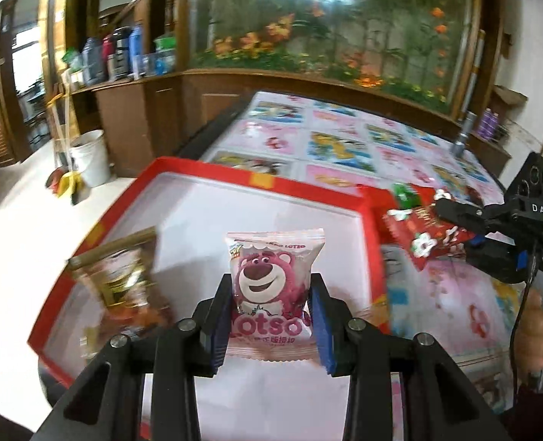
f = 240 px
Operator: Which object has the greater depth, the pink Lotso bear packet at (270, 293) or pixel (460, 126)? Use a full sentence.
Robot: Comparing the pink Lotso bear packet at (270, 293) with pixel (460, 126), the object at greater depth is pixel (460, 126).
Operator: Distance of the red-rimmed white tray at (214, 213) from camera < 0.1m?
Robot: No.
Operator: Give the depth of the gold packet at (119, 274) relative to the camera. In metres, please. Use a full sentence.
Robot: The gold packet at (119, 274) lies at roughly 0.135m from the camera.
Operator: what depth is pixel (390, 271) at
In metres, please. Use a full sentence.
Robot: Pixel (390, 271) has a depth from the camera of 0.224m.
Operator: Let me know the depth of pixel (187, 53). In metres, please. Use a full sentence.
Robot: The picture puts pixel (187, 53) at a depth of 1.115m.
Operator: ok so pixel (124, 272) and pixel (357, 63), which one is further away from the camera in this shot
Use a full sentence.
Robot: Of pixel (124, 272) and pixel (357, 63), the one with the larger depth is pixel (357, 63).
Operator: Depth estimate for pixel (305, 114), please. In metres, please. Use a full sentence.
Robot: In this image, the depth of pixel (305, 114) is roughly 0.543m.
